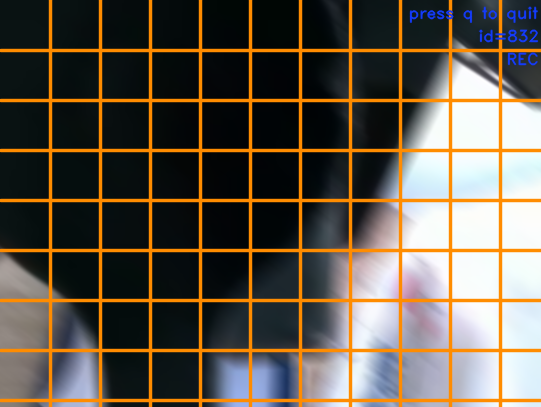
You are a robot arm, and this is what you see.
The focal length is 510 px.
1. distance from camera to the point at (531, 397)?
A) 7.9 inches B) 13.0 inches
B)
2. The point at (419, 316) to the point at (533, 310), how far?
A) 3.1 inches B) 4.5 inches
A)
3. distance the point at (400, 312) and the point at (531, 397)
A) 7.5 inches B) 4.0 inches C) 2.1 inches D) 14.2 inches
B)
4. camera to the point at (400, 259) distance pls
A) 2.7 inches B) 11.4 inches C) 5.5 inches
B)
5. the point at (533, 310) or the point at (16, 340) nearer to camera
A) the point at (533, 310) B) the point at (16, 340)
B)
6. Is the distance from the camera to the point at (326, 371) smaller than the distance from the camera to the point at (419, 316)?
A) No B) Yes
B)
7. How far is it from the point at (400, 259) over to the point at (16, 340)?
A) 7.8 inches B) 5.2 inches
A)
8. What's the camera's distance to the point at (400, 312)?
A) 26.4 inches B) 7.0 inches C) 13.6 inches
C)
